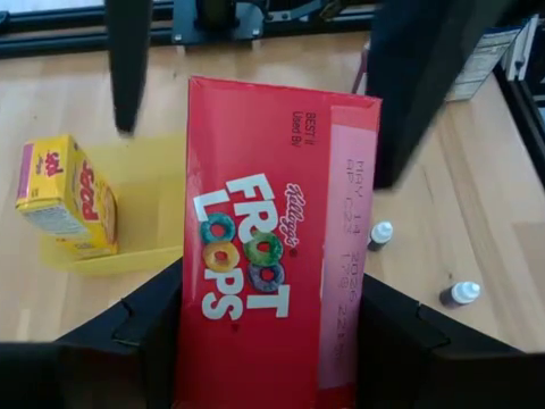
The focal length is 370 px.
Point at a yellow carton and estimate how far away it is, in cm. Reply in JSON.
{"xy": [66, 202], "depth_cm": 29.7}
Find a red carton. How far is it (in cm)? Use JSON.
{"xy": [260, 142], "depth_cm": 7.5}
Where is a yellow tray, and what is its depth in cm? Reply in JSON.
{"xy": [142, 166], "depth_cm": 44.4}
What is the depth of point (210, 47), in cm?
52.2
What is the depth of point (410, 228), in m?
0.39
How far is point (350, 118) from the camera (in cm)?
7.7
